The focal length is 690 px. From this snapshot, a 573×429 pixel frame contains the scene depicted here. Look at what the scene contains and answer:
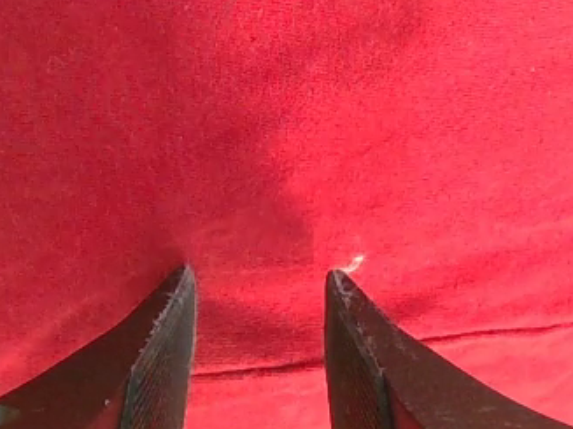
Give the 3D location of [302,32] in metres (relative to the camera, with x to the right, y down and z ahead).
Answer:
(0.003, -0.035, 0.129)

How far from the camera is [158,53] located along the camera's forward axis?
121mm

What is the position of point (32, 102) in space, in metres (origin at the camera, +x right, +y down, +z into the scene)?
(-0.045, -0.020, 0.118)

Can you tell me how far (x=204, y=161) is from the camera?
5.38 inches

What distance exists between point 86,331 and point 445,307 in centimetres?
9.4

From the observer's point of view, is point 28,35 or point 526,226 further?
point 526,226

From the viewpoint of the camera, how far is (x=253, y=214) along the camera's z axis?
148 millimetres

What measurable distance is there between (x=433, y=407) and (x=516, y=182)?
0.104 m

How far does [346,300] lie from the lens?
12.5 cm

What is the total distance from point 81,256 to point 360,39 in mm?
71

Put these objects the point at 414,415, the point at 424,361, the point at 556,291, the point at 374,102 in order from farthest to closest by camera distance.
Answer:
the point at 556,291, the point at 374,102, the point at 424,361, the point at 414,415

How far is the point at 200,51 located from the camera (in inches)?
4.88

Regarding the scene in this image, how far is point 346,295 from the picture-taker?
0.421 feet

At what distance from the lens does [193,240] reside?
0.479ft

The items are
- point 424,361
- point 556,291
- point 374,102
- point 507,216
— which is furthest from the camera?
point 556,291

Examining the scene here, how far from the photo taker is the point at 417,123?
0.151 m

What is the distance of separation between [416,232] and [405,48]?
48mm

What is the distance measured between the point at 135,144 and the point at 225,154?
0.060 ft

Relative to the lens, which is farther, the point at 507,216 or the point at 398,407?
the point at 507,216

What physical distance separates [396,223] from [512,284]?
0.159ft

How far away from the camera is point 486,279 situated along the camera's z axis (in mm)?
186

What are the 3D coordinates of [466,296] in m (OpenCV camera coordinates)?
(0.049, 0.022, 0.188)

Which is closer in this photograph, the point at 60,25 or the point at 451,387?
the point at 451,387
